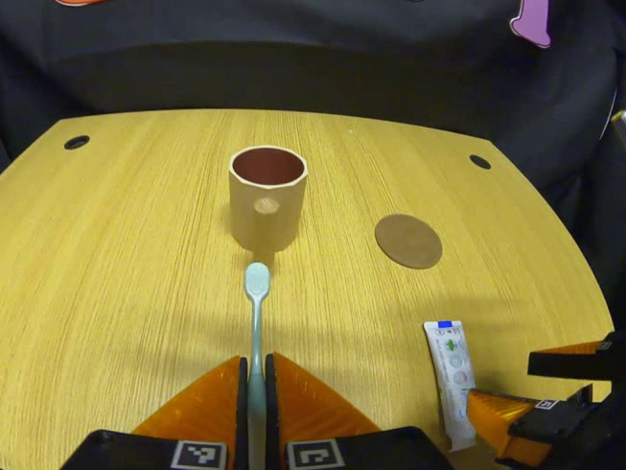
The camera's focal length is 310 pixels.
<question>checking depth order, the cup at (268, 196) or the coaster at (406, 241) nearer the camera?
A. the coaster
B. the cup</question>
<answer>B</answer>
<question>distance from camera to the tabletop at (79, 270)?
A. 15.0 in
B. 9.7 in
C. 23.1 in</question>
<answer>B</answer>
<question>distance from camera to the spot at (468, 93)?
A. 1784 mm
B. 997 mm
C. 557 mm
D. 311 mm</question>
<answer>C</answer>
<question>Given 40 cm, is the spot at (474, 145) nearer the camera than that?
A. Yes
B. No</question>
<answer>B</answer>
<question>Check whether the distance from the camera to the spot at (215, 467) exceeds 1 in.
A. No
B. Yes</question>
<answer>B</answer>
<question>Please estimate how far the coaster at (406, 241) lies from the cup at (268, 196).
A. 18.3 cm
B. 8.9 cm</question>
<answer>A</answer>
